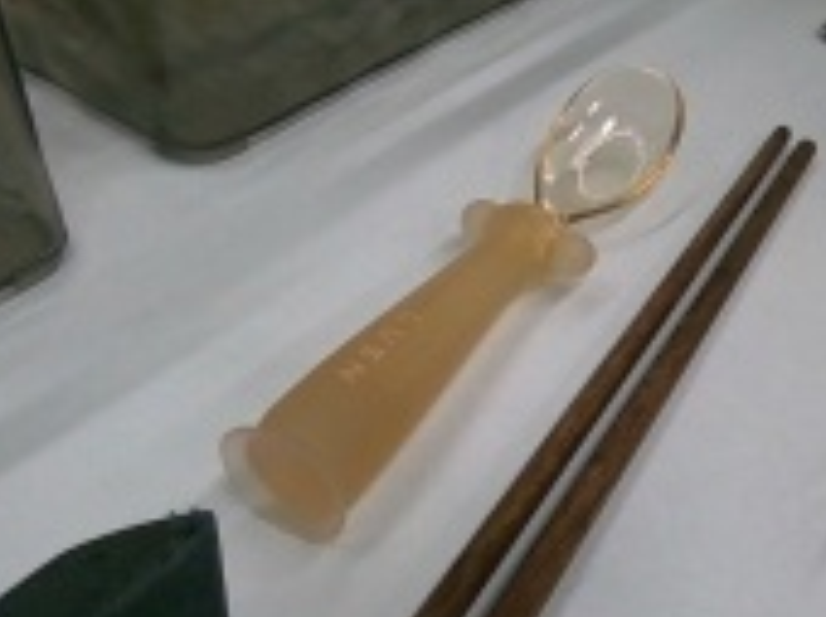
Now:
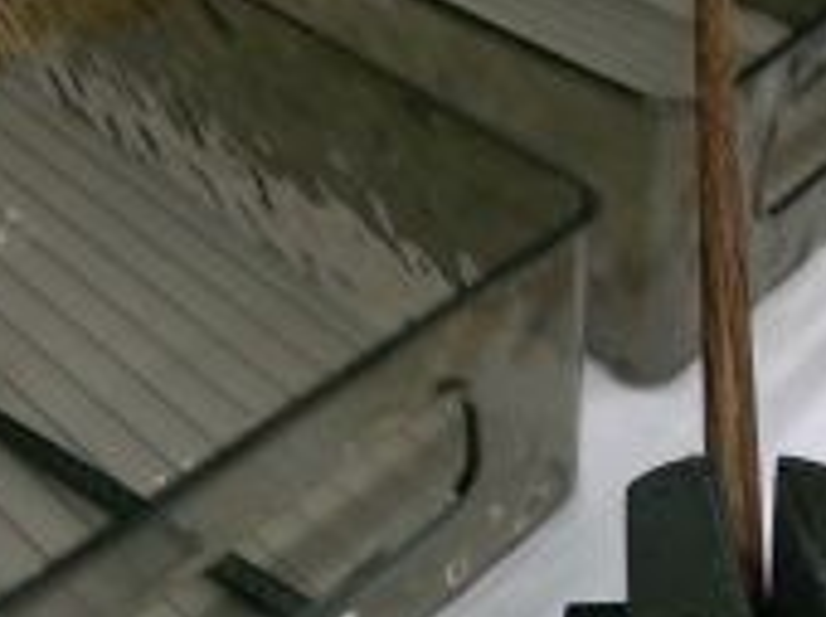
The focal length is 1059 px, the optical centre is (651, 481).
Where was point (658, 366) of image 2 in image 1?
[197, 133]
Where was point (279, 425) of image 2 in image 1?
out of view
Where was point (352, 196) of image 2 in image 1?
out of view
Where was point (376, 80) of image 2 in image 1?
out of view
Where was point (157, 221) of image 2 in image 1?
out of view
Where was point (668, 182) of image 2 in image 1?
out of view
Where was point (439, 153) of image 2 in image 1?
out of view
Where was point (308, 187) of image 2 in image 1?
out of view
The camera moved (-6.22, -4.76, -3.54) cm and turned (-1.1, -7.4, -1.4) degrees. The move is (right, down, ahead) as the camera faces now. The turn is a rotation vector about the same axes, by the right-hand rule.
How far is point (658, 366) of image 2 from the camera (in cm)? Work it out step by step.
Match in image 1: (197, 133)
Lens distortion: small
Without the rotation = (197, 133) rotated by (1.1, 7.4, 1.4) degrees = (357, 117)
Parallax in x = 357 - 658 = -301 px
Pixels from centre = 357 - 651 = -294 px
Depth = (focal length * move right - pixels from centre * move ahead) / parallax = (1059 * (-6.22) - (-294) * (-3.54)) / (-301) = (-6586.98 - 1040.76) / (-301) = -7627.74 / (-301) = 25.3 cm
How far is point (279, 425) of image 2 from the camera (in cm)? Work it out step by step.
Match in image 1: out of view, so can't triangulate
Depth: about 14.4 cm
